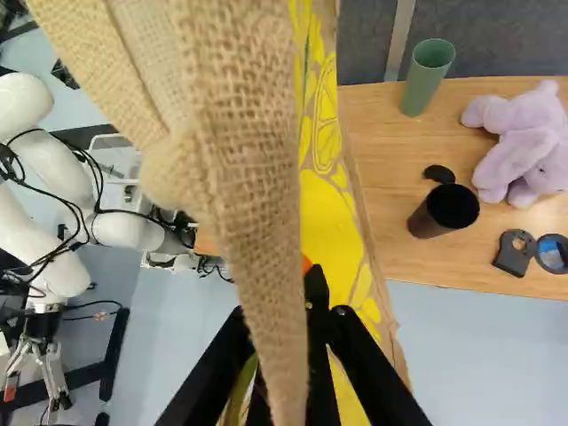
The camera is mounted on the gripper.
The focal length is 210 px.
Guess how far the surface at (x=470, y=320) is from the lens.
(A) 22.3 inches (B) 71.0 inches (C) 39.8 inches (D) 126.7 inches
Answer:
C
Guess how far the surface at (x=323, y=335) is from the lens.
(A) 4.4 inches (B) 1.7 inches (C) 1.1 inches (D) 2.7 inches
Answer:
A
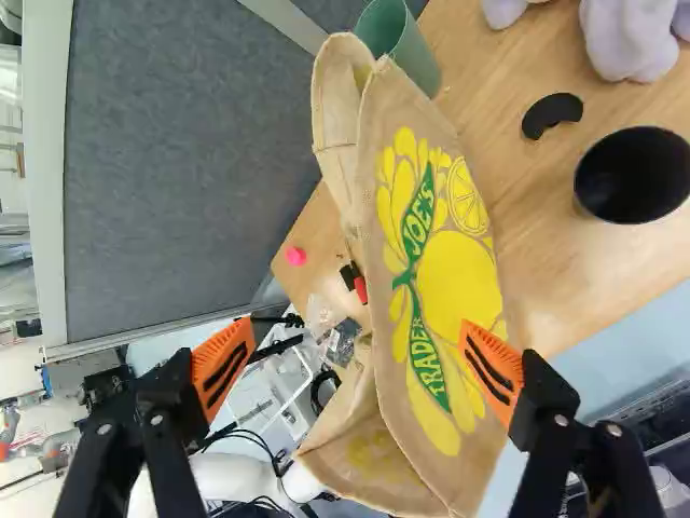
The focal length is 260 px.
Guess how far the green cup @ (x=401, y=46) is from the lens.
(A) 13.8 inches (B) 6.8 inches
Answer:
A
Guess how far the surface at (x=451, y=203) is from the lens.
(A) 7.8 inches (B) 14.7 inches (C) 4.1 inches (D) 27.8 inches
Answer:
B
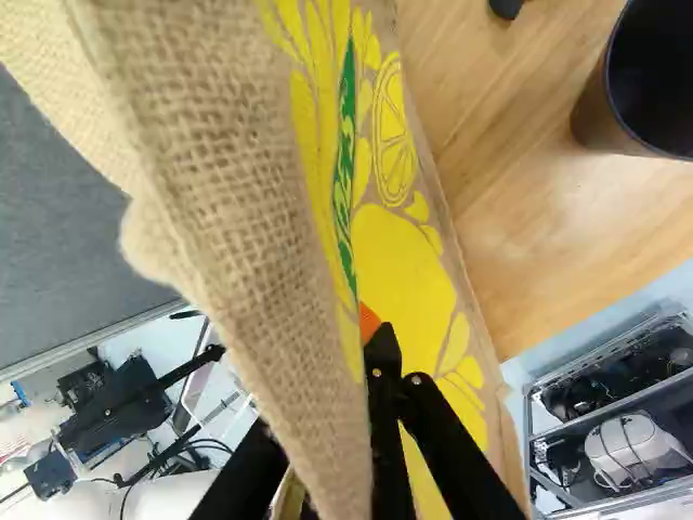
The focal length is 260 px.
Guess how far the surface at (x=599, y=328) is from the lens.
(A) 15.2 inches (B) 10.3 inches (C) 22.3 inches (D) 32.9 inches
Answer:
D
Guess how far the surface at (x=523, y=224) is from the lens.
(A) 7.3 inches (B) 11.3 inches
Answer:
B
